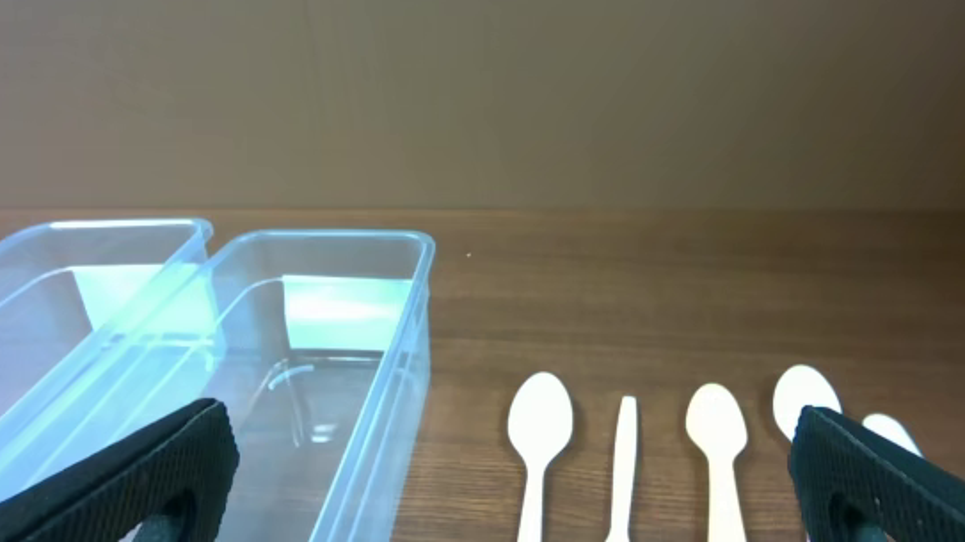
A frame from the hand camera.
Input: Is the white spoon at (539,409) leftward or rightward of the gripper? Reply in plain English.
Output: Easy: right.
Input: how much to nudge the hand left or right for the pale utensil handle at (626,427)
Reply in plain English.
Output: It comes to 6.7 cm right.
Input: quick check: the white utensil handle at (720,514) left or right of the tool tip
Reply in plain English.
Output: That's right.
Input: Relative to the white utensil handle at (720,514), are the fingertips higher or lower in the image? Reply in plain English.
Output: In the image, the fingertips appear higher than the white utensil handle at (720,514).
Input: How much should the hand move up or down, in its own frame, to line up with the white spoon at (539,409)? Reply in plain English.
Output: Go 17.4 cm down.
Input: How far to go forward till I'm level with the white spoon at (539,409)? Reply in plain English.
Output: Close to 19.4 cm.
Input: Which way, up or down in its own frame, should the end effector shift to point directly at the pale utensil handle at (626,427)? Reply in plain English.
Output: You'd move down.
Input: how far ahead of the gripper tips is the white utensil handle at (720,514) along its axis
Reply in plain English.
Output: 13.1 cm along the approach axis.
